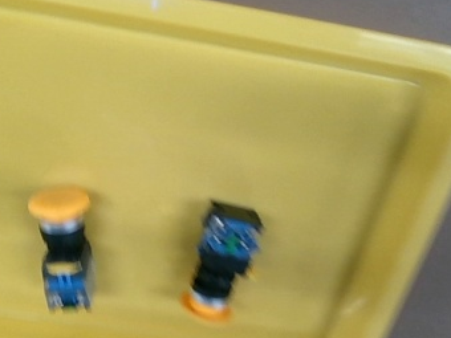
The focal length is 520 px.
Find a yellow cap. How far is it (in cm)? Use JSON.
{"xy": [57, 206], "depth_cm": 32.7}
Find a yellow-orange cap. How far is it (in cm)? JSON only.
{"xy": [216, 313], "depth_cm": 35.6}
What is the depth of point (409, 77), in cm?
30.3
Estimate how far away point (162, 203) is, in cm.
35.3
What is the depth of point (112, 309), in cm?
39.3
